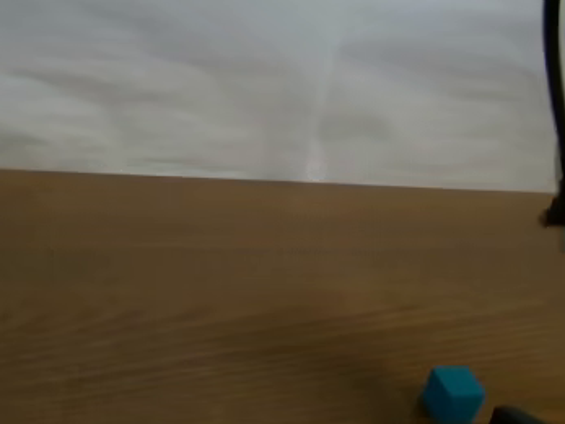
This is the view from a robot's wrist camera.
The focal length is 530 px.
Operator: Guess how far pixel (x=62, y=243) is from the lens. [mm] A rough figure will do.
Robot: 462 mm
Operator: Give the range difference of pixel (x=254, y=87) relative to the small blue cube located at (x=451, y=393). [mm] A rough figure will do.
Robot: 274 mm
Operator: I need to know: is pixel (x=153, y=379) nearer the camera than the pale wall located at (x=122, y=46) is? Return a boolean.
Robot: true
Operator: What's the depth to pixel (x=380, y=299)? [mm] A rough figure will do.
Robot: 479 mm
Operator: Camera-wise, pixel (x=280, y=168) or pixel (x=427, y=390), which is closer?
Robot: pixel (x=427, y=390)
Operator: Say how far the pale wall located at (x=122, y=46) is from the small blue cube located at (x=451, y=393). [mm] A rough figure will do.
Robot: 457 mm
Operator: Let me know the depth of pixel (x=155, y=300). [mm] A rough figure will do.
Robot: 413 mm
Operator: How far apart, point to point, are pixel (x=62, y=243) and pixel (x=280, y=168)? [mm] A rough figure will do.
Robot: 305 mm
